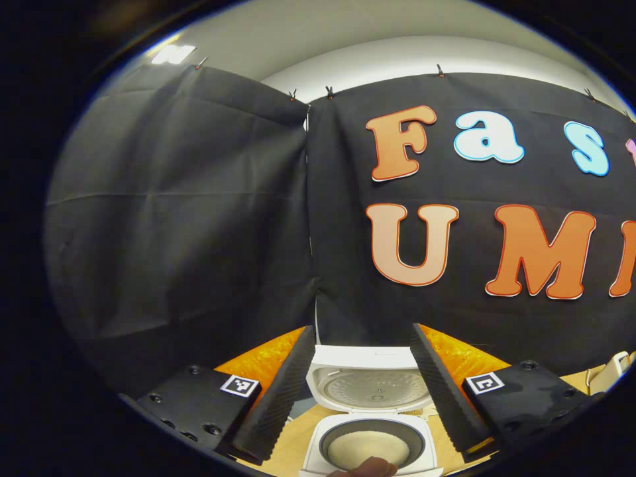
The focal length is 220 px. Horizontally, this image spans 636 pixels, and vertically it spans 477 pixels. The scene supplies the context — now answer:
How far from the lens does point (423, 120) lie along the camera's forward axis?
59.6 centimetres

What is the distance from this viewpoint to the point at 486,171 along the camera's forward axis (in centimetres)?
46.0

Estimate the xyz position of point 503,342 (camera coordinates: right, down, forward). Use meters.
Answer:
(0.577, 0.394, 0.408)

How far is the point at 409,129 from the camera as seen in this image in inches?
25.08

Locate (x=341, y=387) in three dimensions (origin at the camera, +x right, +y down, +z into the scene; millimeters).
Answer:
(22, 262, 253)

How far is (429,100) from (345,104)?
0.434 metres

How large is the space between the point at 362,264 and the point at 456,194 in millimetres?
477

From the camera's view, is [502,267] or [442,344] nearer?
[442,344]

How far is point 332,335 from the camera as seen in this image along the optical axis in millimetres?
973

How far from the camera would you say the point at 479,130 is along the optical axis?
454 mm

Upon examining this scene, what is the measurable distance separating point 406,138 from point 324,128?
463mm

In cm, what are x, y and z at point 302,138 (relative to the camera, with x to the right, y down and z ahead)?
(-10.1, -57.3, 97.5)

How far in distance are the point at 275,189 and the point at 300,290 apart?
49.7 cm

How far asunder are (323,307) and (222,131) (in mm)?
962

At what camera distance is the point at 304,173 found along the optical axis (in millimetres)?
975

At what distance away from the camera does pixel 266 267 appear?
0.785m

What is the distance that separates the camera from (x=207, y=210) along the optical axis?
23.76 inches

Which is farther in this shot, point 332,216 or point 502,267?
point 332,216

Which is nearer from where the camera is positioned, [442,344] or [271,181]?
[442,344]

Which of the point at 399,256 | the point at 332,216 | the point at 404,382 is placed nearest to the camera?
the point at 404,382

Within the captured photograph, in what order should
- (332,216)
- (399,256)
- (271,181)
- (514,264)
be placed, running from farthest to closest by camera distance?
1. (332,216)
2. (271,181)
3. (399,256)
4. (514,264)

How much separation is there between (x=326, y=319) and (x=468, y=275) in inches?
27.67

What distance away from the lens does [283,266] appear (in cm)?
85.1
